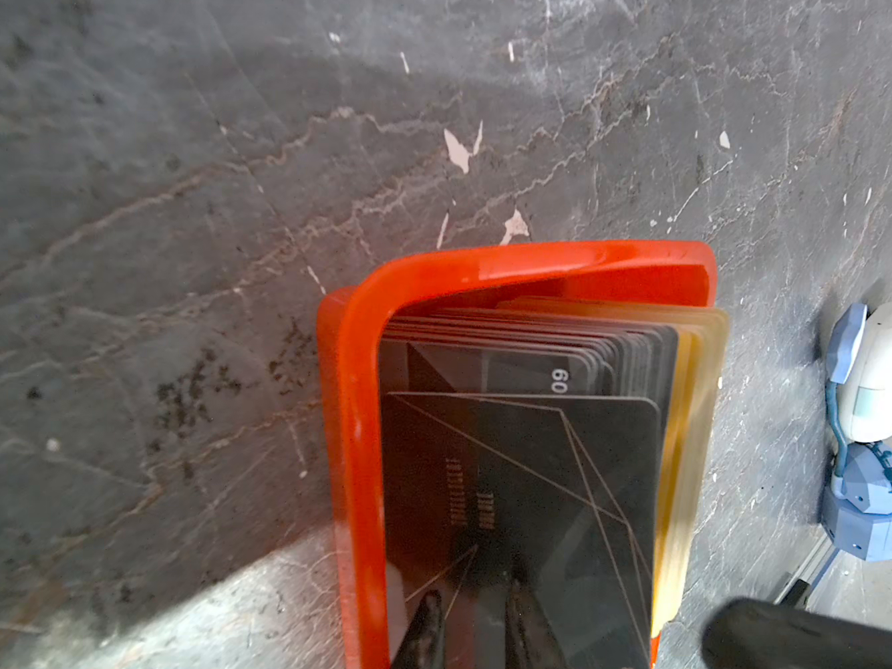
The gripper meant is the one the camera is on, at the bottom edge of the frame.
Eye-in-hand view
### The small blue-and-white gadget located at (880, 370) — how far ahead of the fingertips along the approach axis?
Looks like 223mm.

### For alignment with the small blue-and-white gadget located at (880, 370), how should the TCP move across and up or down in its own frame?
Move 296mm to the right and 63mm down.

